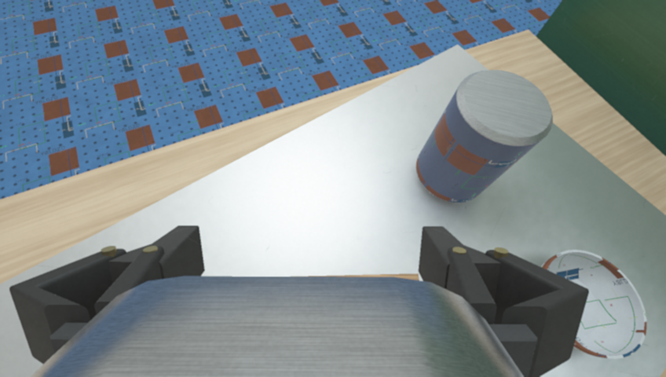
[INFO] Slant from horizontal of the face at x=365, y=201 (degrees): 0
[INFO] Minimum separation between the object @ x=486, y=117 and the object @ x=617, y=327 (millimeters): 79
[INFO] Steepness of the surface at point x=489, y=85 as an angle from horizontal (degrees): 0
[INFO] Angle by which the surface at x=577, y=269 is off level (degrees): 45
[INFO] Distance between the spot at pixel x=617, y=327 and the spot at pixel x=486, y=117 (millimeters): 215
